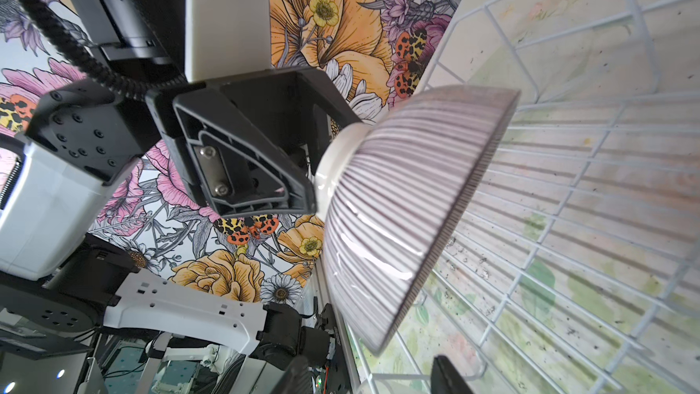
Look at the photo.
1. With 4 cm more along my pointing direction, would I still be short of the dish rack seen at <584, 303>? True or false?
True
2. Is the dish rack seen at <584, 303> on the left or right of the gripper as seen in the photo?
Right
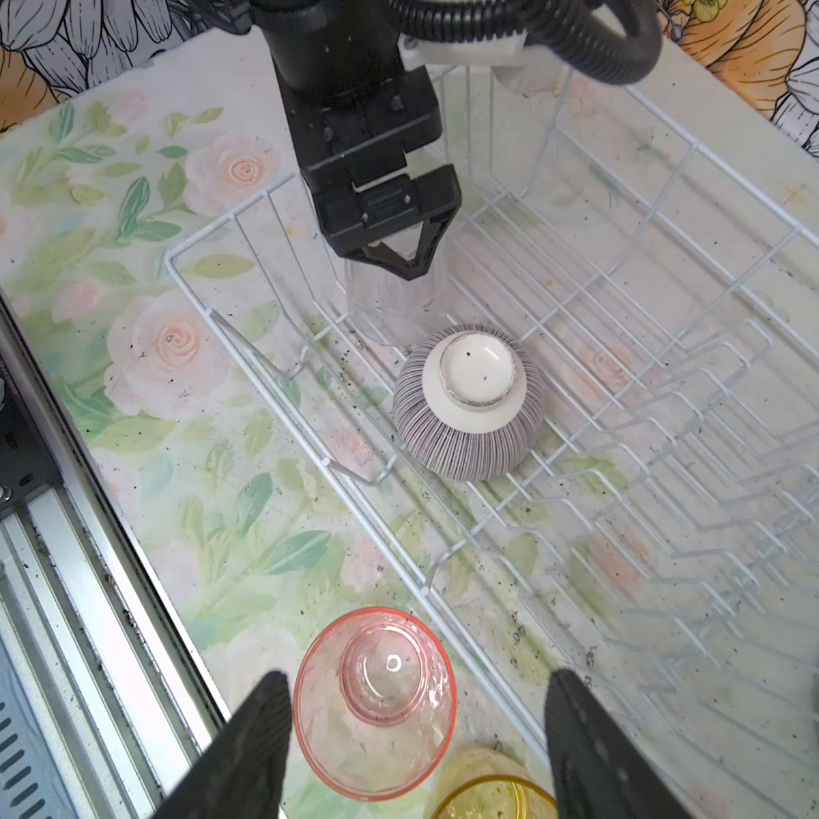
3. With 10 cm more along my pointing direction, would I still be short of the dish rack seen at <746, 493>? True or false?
True
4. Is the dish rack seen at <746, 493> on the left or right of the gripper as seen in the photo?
Right
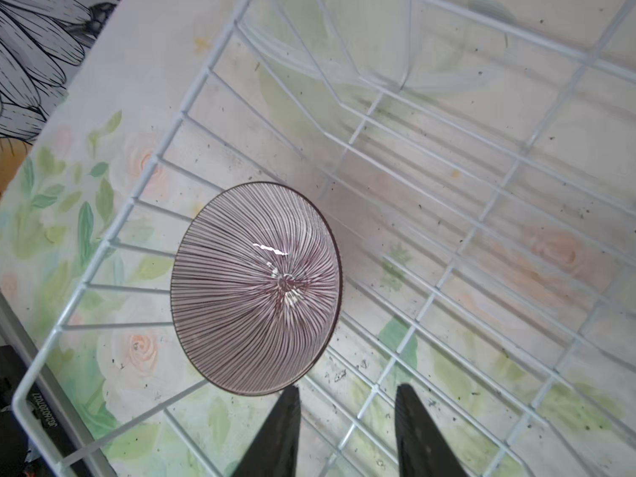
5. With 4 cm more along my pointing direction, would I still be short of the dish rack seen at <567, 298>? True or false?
True
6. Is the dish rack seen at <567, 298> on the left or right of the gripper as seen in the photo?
Right
